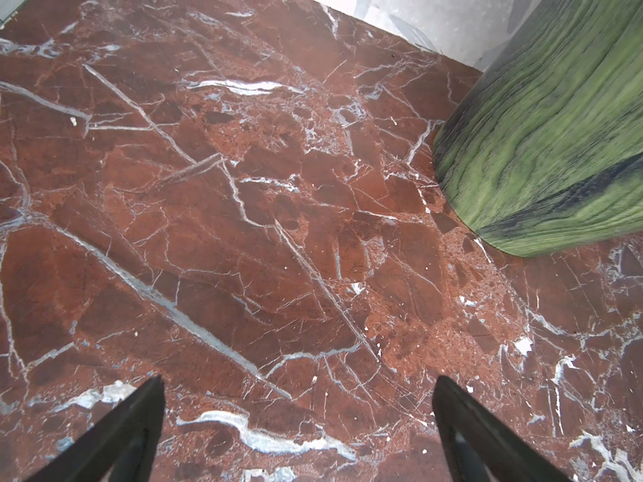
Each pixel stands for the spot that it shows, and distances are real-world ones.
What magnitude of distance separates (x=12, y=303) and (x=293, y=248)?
0.648 feet

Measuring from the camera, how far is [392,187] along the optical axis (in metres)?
0.296

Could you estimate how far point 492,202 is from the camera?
0.272 m

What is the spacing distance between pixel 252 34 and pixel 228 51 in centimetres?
4.2

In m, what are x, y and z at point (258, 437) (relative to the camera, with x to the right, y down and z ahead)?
(-0.044, 0.125, 0.182)

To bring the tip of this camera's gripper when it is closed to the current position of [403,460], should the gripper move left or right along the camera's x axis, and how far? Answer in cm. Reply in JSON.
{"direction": "right", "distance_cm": 6.9}

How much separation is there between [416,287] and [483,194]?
107 mm

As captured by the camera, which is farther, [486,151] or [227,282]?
[486,151]

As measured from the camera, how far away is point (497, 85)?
0.251 metres

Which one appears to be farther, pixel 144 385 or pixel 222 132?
pixel 222 132

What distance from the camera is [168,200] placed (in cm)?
21.6

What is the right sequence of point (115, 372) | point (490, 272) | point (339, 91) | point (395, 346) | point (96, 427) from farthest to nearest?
point (339, 91) > point (490, 272) > point (395, 346) > point (115, 372) > point (96, 427)

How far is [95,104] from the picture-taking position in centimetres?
22.4

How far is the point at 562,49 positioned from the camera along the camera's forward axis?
0.198 m

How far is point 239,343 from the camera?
0.197 metres

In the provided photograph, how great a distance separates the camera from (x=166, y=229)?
0.682ft

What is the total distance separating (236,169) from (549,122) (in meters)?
0.247

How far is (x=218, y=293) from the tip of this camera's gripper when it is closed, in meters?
0.132

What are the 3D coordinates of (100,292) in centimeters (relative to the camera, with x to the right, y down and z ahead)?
(-15.8, 3.4, 17.9)

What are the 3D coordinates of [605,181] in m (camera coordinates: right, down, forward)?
(0.195, -0.039, 0.206)

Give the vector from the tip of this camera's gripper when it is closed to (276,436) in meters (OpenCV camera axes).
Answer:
(-0.023, 0.076, 0.092)

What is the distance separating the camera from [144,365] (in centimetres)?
17.3

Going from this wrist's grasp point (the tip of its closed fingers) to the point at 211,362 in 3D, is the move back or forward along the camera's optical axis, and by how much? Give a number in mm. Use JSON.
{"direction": "forward", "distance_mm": 93}

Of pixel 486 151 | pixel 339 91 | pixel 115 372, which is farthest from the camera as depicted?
pixel 339 91

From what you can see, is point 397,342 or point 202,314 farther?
point 397,342

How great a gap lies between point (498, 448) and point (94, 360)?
0.711 ft

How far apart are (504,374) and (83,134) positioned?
417 millimetres
